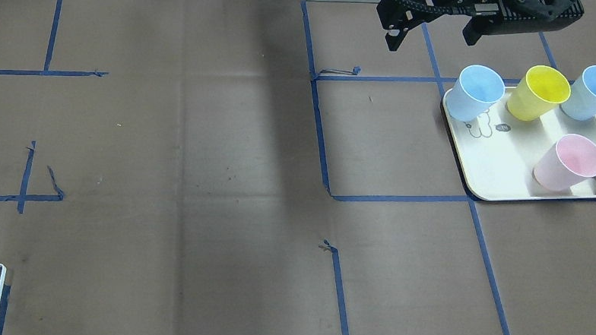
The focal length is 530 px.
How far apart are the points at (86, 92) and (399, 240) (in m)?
0.59
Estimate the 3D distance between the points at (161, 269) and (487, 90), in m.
0.63
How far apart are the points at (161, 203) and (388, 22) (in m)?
0.47
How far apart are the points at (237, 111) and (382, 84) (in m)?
0.28
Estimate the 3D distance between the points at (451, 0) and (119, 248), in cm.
57.5
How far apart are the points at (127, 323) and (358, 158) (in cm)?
45.7
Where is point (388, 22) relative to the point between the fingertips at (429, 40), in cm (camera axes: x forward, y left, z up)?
-6.2, 6.5, 0.9
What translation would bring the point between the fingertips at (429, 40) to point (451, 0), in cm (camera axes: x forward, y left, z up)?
-8.6, 1.3, 2.6
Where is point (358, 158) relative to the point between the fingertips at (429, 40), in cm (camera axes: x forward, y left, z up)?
31.6, -0.1, -15.5
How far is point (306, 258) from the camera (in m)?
0.81
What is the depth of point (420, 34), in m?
1.05
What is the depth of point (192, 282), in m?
0.79
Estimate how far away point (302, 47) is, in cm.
102.2
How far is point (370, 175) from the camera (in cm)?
89.1
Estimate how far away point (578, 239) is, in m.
0.85
